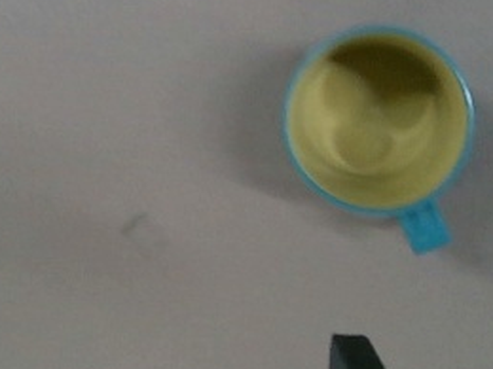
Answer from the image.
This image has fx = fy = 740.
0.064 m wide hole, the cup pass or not No.
